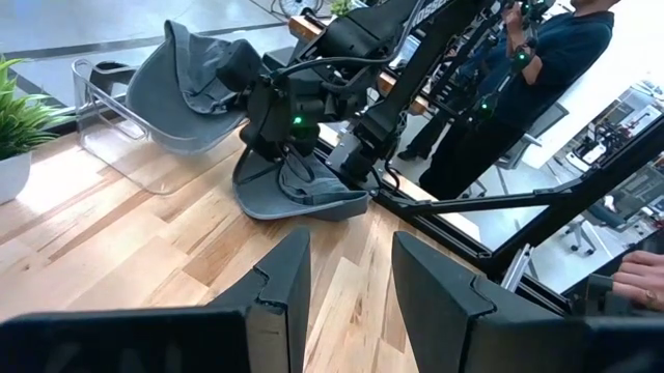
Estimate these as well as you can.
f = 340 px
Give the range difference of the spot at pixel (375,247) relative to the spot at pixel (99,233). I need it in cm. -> About 23.7 cm
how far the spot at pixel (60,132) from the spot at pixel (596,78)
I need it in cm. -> About 488.8 cm
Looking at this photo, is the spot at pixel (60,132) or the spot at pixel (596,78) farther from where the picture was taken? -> The spot at pixel (596,78)
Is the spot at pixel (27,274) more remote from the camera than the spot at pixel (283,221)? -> No
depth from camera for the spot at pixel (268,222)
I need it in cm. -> About 51.6 cm
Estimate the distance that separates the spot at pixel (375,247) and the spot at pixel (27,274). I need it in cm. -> About 46.6 cm
